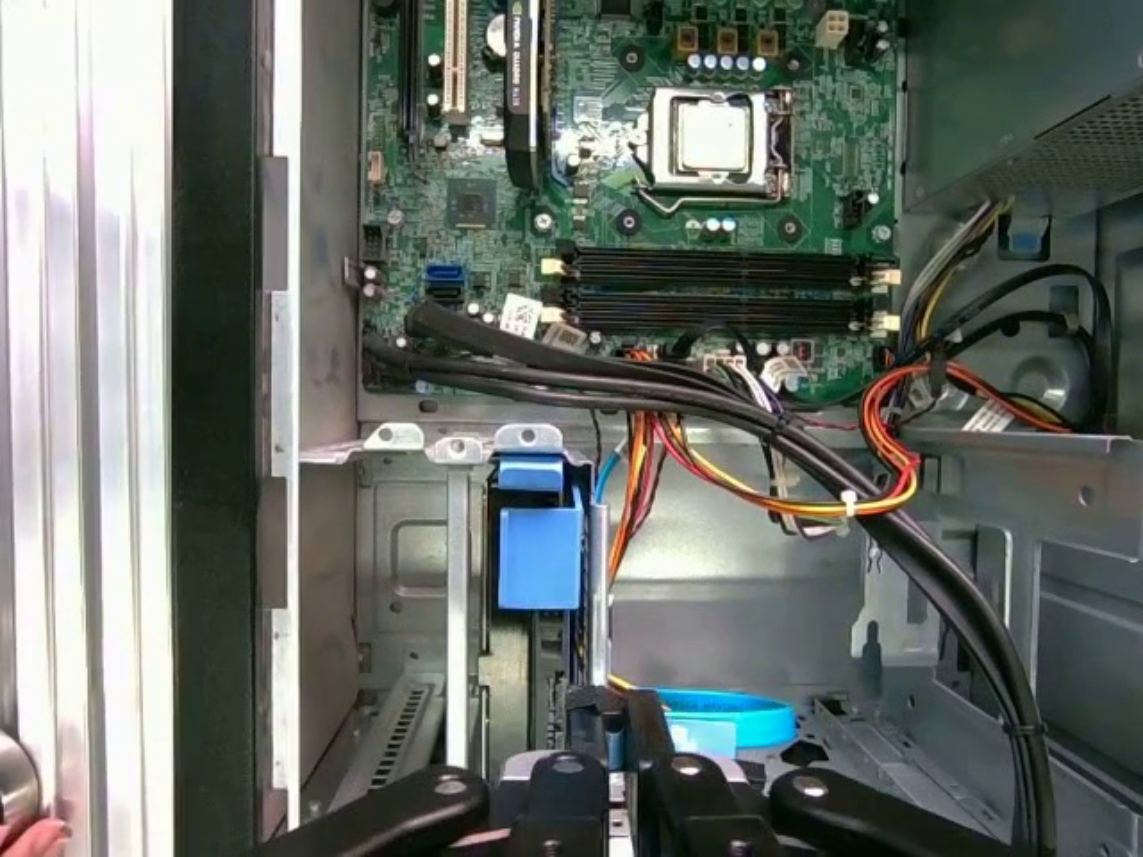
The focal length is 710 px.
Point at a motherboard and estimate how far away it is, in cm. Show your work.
Pixel: (604, 177)
Edges: (362, 192), (893, 200)
Apparent size = sqrt((893 - 362)^2 + (200 - 192)^2) = 531 px
True size ≈ 24.5 cm
Distance = focal length * true size / apparent size = 710 * 24.5 / 531 = 32.8 cm
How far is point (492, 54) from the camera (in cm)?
31.3
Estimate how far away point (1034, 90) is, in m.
0.248
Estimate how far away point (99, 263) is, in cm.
32.8
